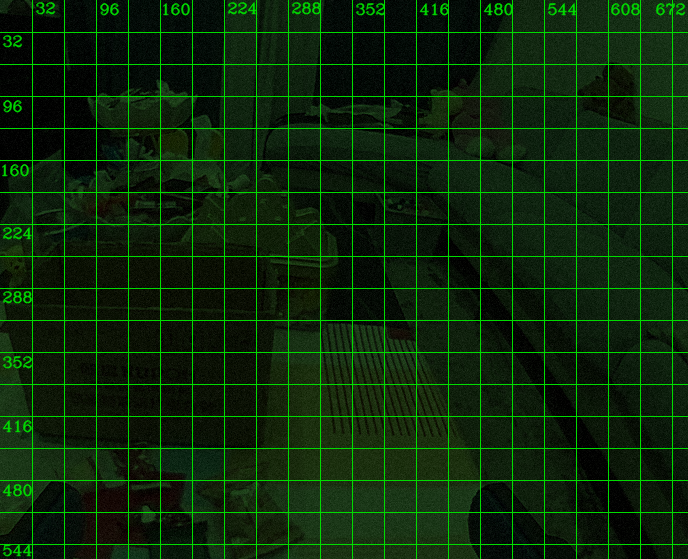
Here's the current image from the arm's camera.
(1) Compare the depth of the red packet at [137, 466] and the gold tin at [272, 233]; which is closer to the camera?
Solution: the red packet
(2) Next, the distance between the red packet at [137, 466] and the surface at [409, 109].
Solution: 2.41 meters
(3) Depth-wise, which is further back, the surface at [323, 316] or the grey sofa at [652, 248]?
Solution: the grey sofa at [652, 248]
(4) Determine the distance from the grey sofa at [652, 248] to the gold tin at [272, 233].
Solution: 1.43 meters
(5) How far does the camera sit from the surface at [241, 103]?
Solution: 2.64 meters
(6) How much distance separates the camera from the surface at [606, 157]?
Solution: 1.77 meters
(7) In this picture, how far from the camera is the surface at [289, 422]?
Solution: 0.47 meters
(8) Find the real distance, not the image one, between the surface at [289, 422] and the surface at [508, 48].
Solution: 3.10 meters
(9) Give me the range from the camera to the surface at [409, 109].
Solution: 2.43 meters
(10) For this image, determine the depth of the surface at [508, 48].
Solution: 2.76 meters
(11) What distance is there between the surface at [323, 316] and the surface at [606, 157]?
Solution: 1.74 meters
